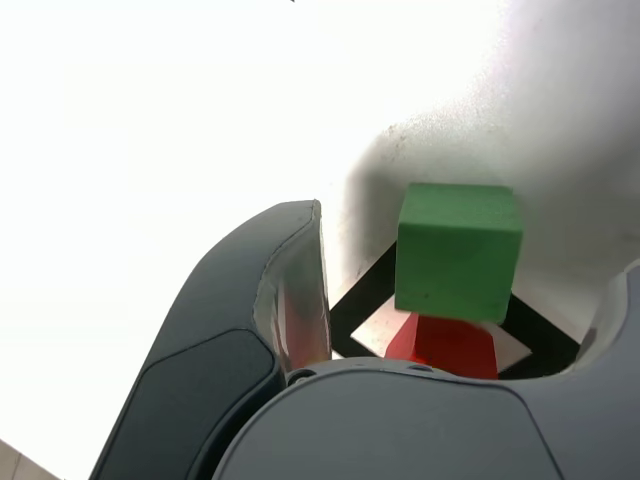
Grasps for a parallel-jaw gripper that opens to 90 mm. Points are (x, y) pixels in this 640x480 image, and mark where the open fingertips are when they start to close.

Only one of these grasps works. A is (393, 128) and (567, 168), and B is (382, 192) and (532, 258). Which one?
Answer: B

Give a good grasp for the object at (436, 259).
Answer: [[379, 227], [534, 244]]

